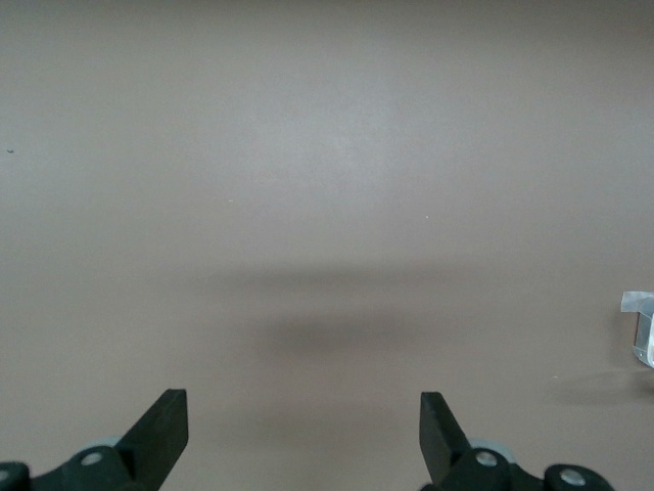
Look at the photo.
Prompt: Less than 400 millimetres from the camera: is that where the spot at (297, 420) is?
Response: no

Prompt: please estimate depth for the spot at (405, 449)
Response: 603 millimetres

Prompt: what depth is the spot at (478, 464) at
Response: 102 millimetres

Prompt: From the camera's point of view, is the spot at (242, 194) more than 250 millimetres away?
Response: yes

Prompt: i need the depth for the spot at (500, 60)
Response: 523 millimetres

